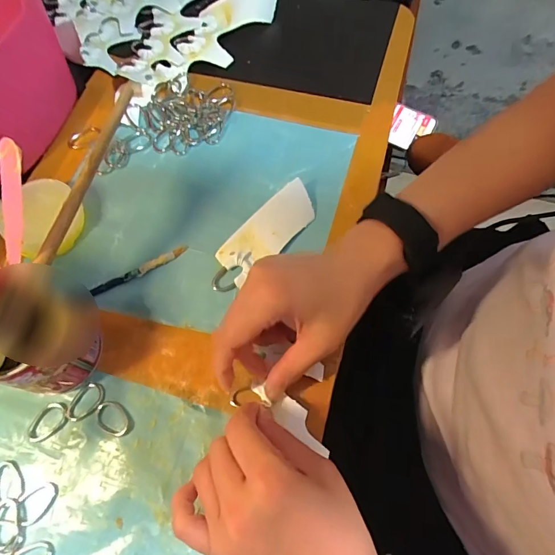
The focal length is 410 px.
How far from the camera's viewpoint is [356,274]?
266 mm

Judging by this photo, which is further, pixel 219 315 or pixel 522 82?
pixel 522 82

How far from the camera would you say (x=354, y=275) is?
26.6 centimetres

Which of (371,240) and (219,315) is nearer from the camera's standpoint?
(371,240)

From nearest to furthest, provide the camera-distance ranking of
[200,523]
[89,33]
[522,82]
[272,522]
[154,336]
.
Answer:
[272,522] → [200,523] → [154,336] → [89,33] → [522,82]

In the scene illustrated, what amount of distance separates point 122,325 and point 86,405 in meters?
0.063

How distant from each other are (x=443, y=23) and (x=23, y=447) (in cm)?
109.4

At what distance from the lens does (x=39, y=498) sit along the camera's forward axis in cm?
27.4

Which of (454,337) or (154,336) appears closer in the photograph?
(154,336)

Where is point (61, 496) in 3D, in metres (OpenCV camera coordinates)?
(-0.146, 0.148, 0.274)

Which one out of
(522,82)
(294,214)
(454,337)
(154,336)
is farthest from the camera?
(522,82)

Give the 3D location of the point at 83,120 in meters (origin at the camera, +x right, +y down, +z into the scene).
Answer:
(-0.194, -0.157, 0.405)

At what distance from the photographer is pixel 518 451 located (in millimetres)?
236

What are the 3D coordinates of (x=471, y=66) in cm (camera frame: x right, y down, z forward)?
(48.9, -53.2, 102.3)

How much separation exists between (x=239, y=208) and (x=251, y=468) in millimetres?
220

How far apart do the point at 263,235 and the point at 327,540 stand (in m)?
0.222

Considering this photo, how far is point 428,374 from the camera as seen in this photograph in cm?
38.2

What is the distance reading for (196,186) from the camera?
0.375 meters

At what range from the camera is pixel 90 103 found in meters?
0.417

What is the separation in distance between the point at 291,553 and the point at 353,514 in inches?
1.73

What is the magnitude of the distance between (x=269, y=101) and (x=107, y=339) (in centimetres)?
27.6

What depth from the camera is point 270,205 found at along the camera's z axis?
13.60 inches

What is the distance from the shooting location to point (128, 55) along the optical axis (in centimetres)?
44.7
